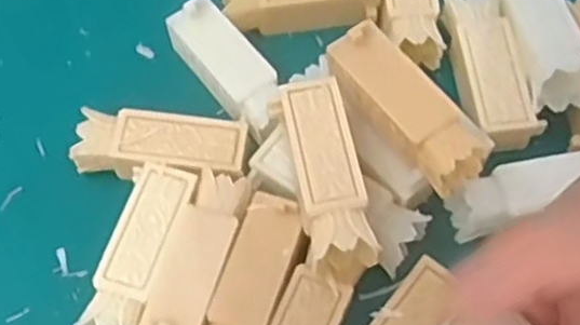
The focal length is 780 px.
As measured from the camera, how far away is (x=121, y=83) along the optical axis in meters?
0.306

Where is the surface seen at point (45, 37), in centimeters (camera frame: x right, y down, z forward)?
(-10.0, -5.1, 31.5)

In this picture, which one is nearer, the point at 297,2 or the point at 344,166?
the point at 344,166

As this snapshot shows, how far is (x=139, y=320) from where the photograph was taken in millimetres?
244

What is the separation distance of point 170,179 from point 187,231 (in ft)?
0.068

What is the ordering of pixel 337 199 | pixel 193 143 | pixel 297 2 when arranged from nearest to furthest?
pixel 337 199 < pixel 193 143 < pixel 297 2

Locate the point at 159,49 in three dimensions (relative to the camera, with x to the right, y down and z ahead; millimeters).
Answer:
(-53, -46, 311)

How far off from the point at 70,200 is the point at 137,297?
0.185 ft

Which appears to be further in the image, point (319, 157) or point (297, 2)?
point (297, 2)

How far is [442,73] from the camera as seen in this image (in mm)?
308

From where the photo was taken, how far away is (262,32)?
12.38 inches

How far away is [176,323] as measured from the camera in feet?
0.801

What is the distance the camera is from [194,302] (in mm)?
247

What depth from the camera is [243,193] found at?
0.263 metres

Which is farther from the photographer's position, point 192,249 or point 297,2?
point 297,2

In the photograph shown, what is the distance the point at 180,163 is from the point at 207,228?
2.6 centimetres

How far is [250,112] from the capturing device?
11.00 inches

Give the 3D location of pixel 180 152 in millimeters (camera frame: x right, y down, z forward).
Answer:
(-38, -3, 270)

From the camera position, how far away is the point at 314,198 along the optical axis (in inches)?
9.56

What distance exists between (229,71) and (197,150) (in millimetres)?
34

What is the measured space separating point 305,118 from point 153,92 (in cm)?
7.7

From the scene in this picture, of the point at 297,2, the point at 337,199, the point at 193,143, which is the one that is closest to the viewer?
the point at 337,199

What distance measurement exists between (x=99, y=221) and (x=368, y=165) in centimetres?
9.9
